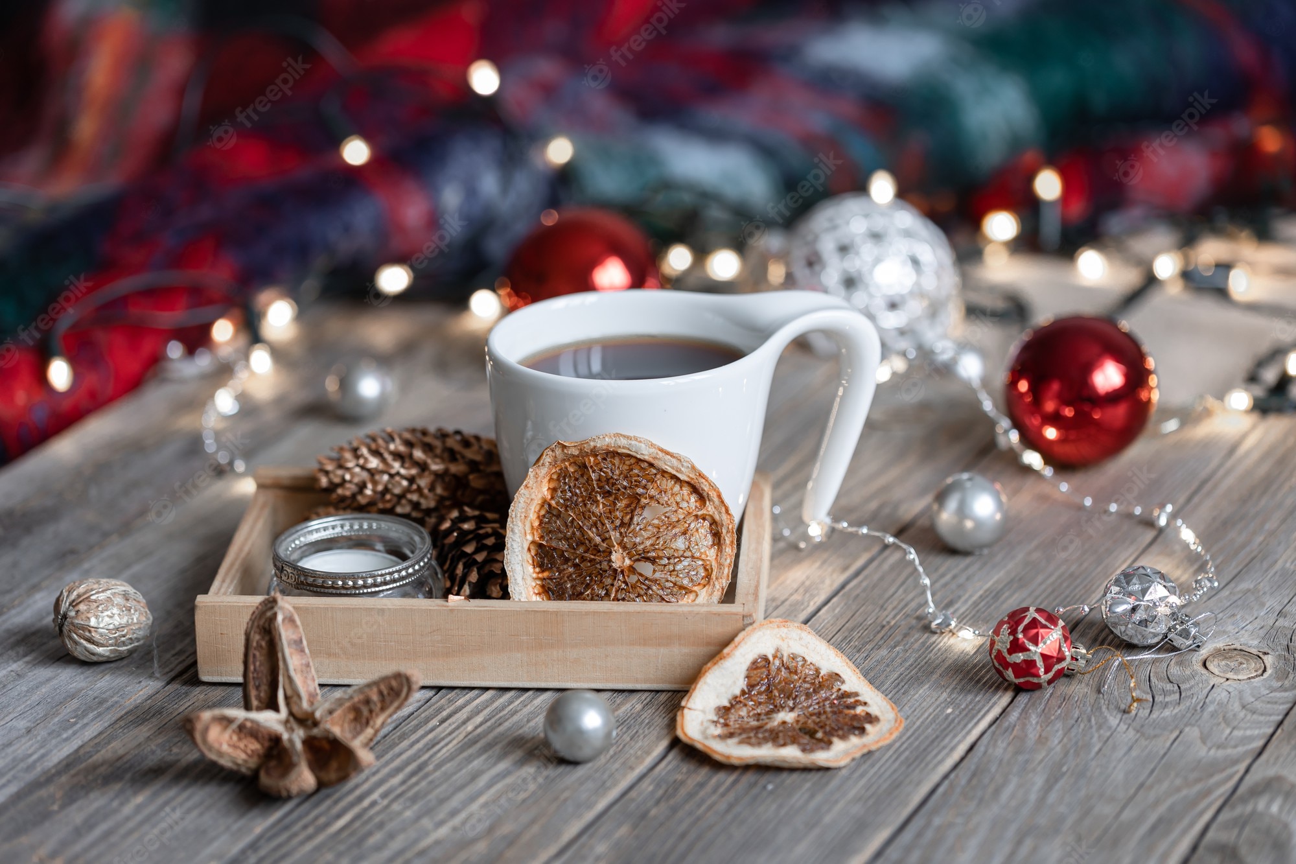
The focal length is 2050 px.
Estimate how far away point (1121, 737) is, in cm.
57.3
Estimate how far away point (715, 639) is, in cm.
59.2
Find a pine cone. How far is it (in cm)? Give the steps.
Position in the image: (413, 474)
Opposite edges: (315, 474), (501, 474)
Size in pixels = 501 - 315 = 186 px
Real size ~ 6.0 cm
Depth = focal length * real size / size in pixels = 2050 * 6.0 / 186 = 66.1 cm
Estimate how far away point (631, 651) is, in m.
0.59
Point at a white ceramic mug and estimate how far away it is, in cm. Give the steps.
Position in the image: (680, 400)
Opposite edges: (486, 373), (871, 384)
Size in pixels = sqrt((871 - 486)**2 + (384 - 373)**2) = 385 px
Real size ~ 11.8 cm
Depth = focal length * real size / size in pixels = 2050 * 11.8 / 385 = 62.8 cm
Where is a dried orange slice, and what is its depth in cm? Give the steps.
Position in the image: (618, 527)
Opposite edges: (509, 519), (732, 535)
Size in pixels = sqrt((732 - 509)**2 + (535 - 519)**2) = 224 px
Real size ~ 6.6 cm
Depth = focal length * real size / size in pixels = 2050 * 6.6 / 224 = 60.4 cm
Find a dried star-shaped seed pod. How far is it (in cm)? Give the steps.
Position in the image: (295, 711)
Opposite edges: (186, 716), (383, 724)
Size in pixels = sqrt((383 - 186)**2 + (724 - 716)**2) = 197 px
Real size ~ 5.4 cm
Depth = focal length * real size / size in pixels = 2050 * 5.4 / 197 = 56.2 cm
